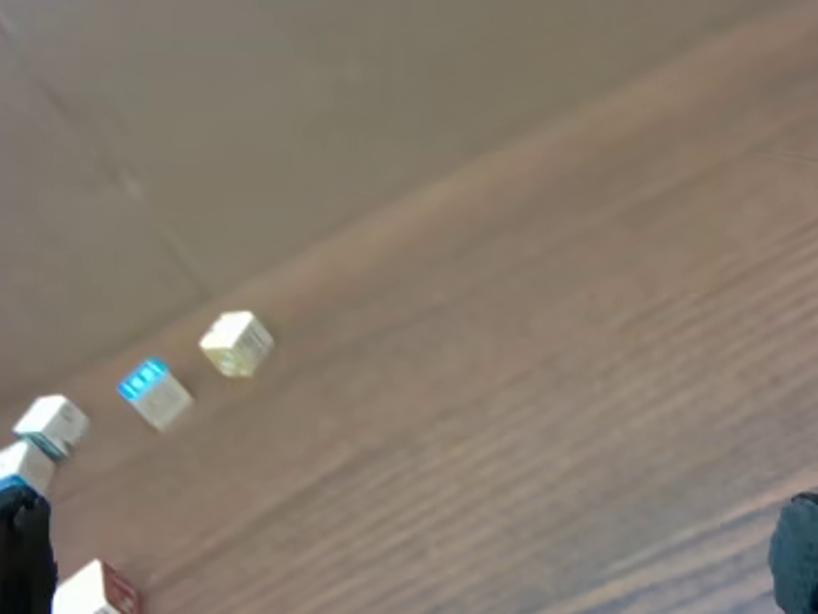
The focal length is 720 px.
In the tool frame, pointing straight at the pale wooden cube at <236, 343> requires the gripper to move down.
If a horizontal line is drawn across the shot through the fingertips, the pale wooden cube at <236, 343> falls above it.
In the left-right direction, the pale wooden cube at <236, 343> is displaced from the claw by 12.6 centimetres to the left.
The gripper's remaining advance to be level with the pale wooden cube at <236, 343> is 32.9 centimetres.
